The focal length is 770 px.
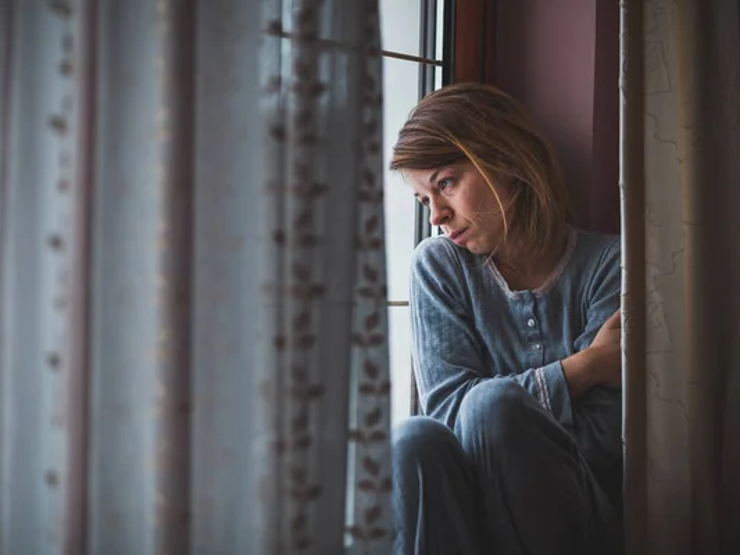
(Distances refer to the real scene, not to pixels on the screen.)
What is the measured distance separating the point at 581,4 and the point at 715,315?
2.31 ft

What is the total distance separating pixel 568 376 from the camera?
1.35 meters

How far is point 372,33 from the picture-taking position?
3.47 feet

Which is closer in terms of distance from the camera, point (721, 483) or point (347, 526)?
point (347, 526)

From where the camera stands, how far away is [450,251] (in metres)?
1.51

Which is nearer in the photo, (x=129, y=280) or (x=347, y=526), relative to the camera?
(x=129, y=280)

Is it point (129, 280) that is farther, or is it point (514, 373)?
point (514, 373)

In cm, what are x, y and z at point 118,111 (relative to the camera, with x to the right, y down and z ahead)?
(-29, -19, 89)

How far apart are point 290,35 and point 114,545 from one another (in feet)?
2.19

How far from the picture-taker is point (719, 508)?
1.39 meters

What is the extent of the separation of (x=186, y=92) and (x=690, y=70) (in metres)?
0.91

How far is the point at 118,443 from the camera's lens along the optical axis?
35.0 inches

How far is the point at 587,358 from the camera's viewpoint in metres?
1.35

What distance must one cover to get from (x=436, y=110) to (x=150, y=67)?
0.67m

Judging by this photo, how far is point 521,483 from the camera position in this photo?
3.93ft

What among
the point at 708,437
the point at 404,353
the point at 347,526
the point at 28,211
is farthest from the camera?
the point at 404,353

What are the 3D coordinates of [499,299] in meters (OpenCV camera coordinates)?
(0.25, 0.04, 1.49)

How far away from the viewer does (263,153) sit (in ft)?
3.19

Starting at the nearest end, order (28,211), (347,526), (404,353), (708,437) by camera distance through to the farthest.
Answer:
(28,211), (347,526), (708,437), (404,353)

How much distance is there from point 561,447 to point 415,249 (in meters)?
0.53

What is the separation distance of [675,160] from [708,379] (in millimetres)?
388

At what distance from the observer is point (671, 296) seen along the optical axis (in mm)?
1318

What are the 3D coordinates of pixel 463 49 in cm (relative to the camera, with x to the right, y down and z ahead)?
(21, -51, 172)
